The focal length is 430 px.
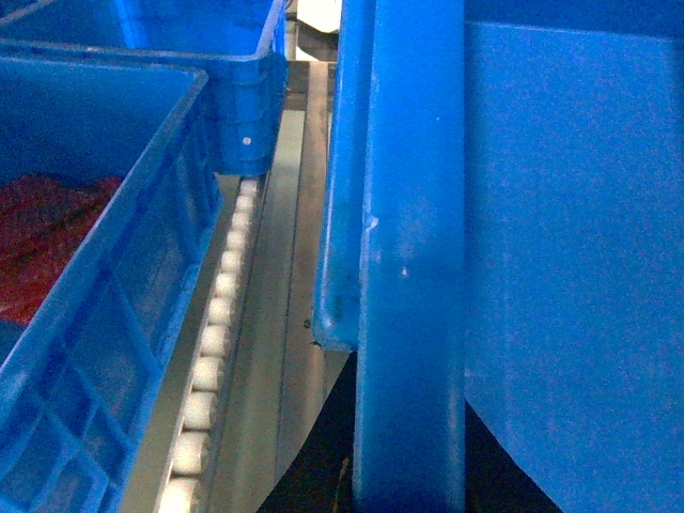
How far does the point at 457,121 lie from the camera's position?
72 mm

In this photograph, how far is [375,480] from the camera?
61 mm

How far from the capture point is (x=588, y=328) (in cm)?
22.9

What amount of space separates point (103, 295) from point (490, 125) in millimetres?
264

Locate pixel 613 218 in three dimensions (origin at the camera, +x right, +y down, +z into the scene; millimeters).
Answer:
(148, -27, 243)

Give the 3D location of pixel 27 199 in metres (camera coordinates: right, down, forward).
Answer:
(-0.371, -0.077, 0.493)

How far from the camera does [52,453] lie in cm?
24.1

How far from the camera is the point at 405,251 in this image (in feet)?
0.213

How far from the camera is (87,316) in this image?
263 millimetres

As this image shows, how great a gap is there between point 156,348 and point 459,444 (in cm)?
37.0

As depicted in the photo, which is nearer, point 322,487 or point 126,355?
point 322,487

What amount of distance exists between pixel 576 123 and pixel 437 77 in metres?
0.222

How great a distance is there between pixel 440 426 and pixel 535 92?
24.9 cm

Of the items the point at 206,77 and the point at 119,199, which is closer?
the point at 119,199

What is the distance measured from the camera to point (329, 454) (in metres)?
0.070

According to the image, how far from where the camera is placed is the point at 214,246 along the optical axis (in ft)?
1.726

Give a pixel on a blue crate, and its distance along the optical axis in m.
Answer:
(97,300), 0.275 m
